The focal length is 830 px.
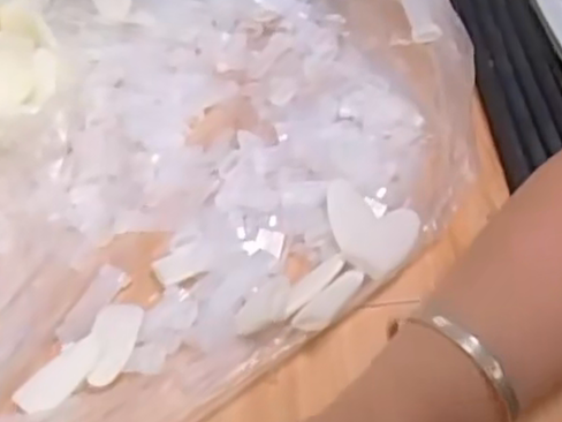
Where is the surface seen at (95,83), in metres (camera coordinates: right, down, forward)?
(-0.111, -0.076, 0.504)

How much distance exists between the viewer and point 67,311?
1.357 feet

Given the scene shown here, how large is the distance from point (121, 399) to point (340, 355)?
10.4 centimetres

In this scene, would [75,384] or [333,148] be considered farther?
[333,148]

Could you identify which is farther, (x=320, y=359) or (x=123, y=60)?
(x=123, y=60)

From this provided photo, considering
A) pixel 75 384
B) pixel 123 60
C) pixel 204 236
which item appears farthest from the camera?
pixel 123 60

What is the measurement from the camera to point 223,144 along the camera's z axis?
1.548 feet

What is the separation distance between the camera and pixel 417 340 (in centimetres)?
29.4

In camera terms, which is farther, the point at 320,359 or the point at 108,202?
the point at 108,202

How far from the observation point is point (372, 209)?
0.43 meters

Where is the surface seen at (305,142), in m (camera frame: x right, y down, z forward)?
(0.014, -0.039, 0.472)

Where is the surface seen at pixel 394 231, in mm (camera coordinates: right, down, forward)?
(56, 10, 412)

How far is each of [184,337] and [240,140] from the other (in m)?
0.14

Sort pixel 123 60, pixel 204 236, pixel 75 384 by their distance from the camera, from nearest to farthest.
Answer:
pixel 75 384 < pixel 204 236 < pixel 123 60

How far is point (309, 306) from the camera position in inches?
15.20

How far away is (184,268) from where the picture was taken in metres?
0.42

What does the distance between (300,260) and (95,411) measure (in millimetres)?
123

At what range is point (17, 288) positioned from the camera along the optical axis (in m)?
0.43

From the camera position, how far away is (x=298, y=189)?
443 millimetres

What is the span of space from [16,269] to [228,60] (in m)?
0.19

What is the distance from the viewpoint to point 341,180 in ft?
1.43

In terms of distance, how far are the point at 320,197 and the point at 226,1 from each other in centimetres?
17.6

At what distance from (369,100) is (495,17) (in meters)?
0.12
